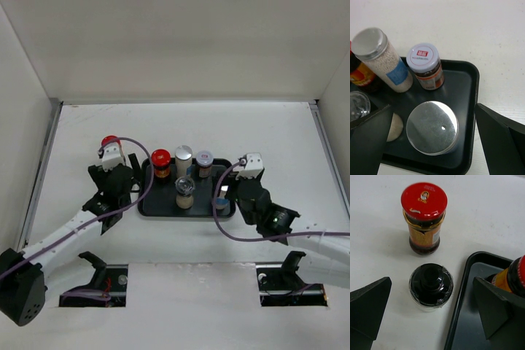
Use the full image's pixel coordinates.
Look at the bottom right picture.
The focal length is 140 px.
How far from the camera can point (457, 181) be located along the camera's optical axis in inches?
16.00

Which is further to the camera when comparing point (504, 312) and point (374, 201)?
point (374, 201)

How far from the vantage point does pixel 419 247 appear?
0.282 metres

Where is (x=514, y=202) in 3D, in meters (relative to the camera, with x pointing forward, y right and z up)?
(0.397, 0.215, 0.168)

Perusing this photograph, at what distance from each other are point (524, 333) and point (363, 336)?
96mm

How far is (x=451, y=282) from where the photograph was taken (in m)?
0.186

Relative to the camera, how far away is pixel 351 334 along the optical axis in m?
0.081

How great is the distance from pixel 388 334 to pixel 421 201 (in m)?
0.232

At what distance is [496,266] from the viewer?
1.040ft

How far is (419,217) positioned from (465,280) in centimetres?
15.3

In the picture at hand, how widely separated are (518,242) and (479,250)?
10.5 cm

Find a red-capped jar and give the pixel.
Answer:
(423,214)

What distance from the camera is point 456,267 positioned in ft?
1.019

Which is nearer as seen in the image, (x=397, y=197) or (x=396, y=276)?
(x=396, y=276)

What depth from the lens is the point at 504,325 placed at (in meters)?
0.081

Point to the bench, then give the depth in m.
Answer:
(365, 233), 0.323 m

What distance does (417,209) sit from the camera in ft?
0.627

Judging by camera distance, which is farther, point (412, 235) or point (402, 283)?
point (402, 283)

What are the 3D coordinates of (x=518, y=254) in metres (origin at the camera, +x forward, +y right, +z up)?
(0.336, 0.191, 0.018)
